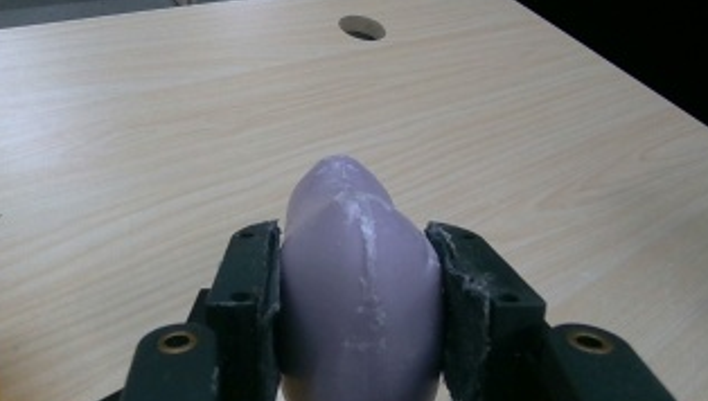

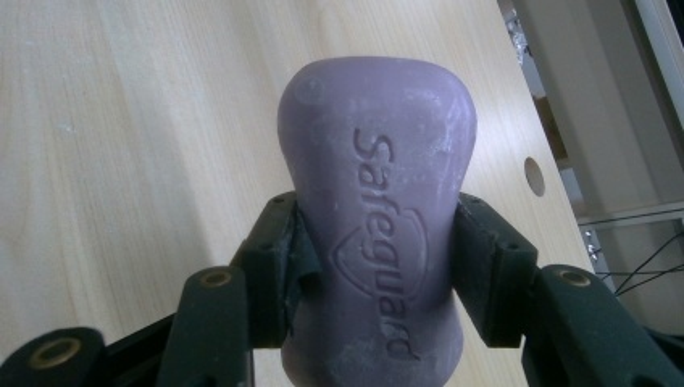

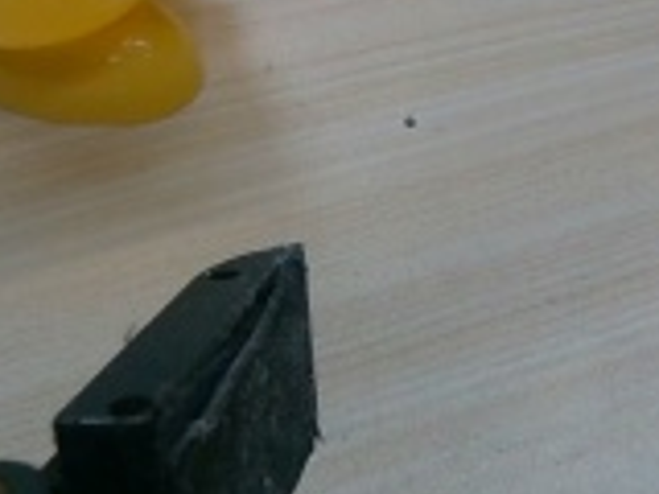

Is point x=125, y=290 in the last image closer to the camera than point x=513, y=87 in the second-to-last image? Yes
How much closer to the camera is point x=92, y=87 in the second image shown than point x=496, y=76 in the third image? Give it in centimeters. 5.6 cm
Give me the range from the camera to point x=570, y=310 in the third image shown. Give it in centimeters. 16.4 cm
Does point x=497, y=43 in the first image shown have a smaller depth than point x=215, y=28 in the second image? No
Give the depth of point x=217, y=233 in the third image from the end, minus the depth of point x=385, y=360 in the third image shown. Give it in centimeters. 13.2 cm
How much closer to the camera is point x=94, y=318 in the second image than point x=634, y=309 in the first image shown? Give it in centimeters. 20.2 cm
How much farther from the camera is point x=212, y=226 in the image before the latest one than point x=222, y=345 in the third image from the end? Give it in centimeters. 9.5 cm
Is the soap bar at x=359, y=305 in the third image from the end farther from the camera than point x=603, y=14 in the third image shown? No
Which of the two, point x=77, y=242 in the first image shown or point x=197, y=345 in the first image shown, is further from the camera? Point x=77, y=242 in the first image shown
